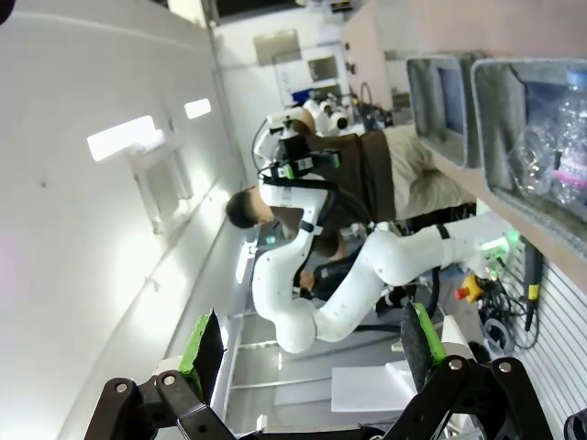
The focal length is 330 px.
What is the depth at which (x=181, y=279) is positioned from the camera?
2847 millimetres

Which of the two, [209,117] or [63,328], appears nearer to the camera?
[63,328]

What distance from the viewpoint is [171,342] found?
2453 millimetres

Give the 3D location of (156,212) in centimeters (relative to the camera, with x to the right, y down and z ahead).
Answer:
(-112.7, -13.9, 266.2)

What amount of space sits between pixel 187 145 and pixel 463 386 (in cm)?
390.1

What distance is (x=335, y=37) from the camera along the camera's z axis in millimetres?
5381

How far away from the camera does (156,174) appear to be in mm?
2798

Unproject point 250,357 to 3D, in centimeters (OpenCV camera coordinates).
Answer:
(-46.4, 148.3, 365.8)

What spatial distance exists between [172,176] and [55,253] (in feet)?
5.892

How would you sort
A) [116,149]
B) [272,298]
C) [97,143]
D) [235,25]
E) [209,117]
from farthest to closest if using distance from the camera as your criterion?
1. [235,25]
2. [209,117]
3. [116,149]
4. [97,143]
5. [272,298]

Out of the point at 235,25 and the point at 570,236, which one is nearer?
the point at 570,236

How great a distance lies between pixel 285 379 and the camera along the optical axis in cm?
327.9

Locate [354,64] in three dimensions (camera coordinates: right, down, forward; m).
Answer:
(0.467, -1.214, 2.259)

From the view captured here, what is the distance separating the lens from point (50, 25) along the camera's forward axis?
145.3cm

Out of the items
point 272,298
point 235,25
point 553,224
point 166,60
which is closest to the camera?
point 553,224

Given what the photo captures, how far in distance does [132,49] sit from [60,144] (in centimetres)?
157.2

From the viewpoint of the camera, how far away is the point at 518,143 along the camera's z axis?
448 millimetres

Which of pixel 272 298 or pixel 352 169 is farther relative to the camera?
pixel 352 169

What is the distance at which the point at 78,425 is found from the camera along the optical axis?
1.273 meters

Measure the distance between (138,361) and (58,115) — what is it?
164.6 cm

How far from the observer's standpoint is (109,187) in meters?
2.079

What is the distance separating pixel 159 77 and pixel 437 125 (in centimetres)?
324.0

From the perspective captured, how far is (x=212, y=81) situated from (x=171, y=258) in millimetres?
3600
